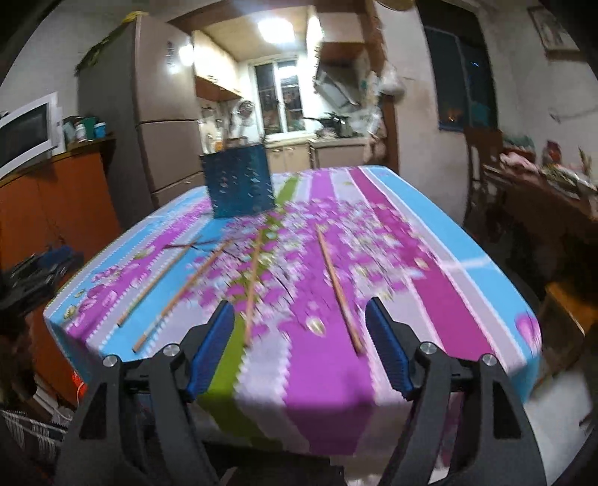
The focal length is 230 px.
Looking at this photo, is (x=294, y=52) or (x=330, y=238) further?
(x=294, y=52)

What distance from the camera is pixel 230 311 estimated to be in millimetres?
113

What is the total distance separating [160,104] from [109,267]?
972mm

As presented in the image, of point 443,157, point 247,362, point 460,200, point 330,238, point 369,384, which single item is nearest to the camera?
point 369,384

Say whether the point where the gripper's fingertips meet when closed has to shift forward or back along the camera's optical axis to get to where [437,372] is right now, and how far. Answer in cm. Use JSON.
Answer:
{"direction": "back", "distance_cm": 7.3}

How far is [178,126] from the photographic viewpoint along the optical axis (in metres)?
1.017

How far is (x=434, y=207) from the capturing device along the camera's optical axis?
1.251ft

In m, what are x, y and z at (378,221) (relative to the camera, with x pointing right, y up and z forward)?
(0.125, 0.042, 0.354)

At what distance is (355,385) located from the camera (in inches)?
5.18

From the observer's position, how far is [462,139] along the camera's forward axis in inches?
51.94

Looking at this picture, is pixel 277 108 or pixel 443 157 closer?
pixel 443 157

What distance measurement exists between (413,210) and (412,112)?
135.9 centimetres

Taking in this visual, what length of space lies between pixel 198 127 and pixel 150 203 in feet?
2.084

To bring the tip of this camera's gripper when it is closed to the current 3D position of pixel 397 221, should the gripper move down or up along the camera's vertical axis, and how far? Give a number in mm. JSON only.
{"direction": "up", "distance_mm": 78}

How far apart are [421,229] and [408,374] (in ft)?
0.971

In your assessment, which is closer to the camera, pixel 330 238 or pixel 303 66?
pixel 330 238

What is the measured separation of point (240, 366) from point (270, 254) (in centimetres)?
17.1

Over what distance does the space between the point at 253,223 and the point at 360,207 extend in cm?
20.0

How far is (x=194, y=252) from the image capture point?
0.340m

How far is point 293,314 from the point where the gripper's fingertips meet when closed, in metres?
0.077

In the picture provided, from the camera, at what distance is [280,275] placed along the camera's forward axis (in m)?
0.257

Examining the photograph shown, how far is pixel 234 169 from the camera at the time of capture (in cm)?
40.3

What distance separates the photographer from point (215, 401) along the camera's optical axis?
0.134 m

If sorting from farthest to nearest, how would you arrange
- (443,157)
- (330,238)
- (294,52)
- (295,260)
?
1. (294,52)
2. (443,157)
3. (330,238)
4. (295,260)

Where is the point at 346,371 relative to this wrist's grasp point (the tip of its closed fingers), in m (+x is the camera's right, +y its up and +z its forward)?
(0.031, -0.051, 0.014)

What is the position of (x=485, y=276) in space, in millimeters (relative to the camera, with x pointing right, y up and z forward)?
(210, -33, 197)

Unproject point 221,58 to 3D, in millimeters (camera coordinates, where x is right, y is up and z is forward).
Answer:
(-997, 2371, 2023)
